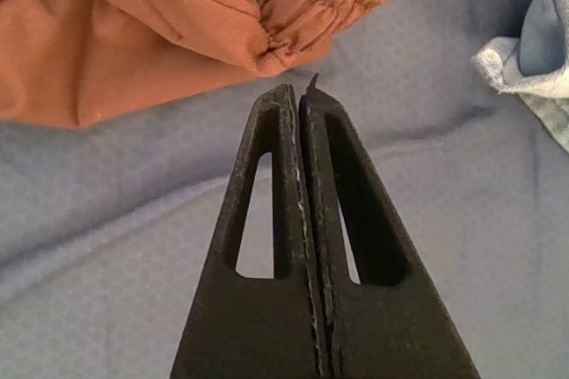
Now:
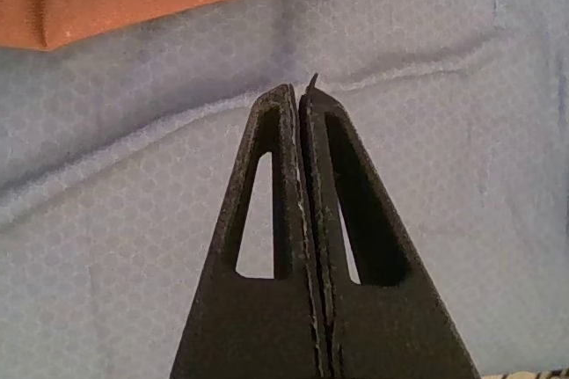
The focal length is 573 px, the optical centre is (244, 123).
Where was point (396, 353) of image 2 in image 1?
on the gripper
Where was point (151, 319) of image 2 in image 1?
[159, 374]
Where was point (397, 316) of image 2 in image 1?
on the gripper
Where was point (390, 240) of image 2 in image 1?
on the gripper
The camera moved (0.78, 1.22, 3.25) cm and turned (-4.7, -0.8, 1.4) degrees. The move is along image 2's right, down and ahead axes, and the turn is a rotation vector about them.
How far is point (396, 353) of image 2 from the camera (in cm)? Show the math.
Same point in image 1: it moves with the camera, so can't triangulate
Depth by eye ≈ 7.1 cm
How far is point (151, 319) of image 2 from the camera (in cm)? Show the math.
Same point in image 1: (159, 374)
Lens distortion: small
Corrected for the turn = (159, 374) rotated by (4.7, 0.8, -1.4) degrees = (175, 321)
Disparity in x = 175 - 151 = 24 px
Pixels from centre = 175 - 244 = -69 px
Depth = (focal length * move right - pixels from centre * move ahead) / disparity = (573 * 0.78 - (-69) * 3.25) / 24 = (446.94 - (-224.25)) / 24 = 671.19 / 24 = 28.0 cm
